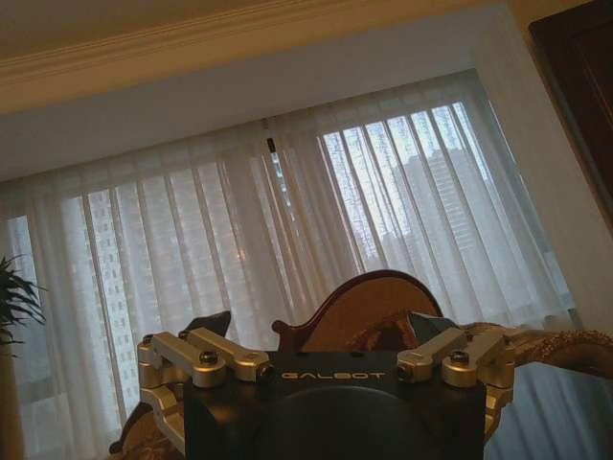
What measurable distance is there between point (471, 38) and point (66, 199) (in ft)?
8.927

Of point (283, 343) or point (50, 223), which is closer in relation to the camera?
point (283, 343)

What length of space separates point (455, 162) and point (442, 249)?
24.95 inches

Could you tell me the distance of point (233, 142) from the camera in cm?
261.7

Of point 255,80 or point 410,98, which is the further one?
point 410,98

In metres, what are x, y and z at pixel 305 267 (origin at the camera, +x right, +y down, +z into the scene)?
(0.013, 0.235, 2.468)

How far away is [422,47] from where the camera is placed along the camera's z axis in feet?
6.783

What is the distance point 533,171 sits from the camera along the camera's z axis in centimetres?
198.4

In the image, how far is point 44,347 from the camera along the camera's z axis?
2.322 m

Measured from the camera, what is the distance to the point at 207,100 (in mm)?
2019

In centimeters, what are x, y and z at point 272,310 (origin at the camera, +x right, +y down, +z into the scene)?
(-19.5, 49.9, 239.7)

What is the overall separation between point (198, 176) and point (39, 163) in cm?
91.9

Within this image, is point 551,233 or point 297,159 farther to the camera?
point 297,159

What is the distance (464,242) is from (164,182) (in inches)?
81.23

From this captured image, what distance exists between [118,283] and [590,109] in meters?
2.707

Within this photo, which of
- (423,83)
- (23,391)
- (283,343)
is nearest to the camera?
(283,343)

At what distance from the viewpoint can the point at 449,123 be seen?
8.774ft

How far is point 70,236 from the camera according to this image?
2451 mm

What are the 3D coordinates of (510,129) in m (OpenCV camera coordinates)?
(1.149, -0.565, 2.054)

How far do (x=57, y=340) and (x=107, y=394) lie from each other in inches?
18.48

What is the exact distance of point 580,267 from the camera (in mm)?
1839

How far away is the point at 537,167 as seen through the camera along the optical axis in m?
1.935

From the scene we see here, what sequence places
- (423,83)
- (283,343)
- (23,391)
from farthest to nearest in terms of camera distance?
(423,83), (23,391), (283,343)
